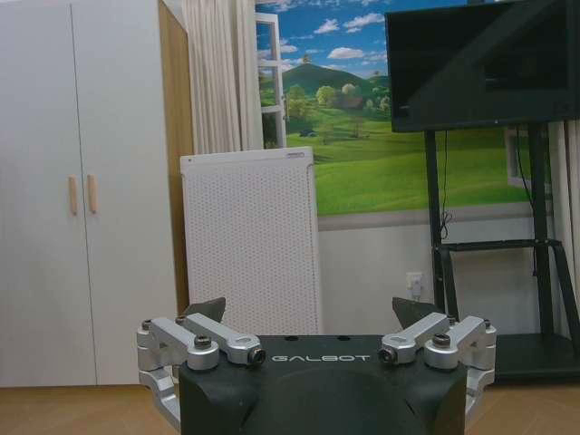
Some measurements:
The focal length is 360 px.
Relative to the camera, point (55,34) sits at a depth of 5.0 ft.
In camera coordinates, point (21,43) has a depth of 5.1 ft.
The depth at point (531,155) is 5.8 ft.
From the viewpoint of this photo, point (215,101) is 6.0 ft away.
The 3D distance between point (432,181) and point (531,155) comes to 1.7 ft.
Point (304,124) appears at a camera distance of 6.4 ft.
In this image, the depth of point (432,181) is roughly 5.8 ft.
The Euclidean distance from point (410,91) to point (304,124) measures 1.9 ft.
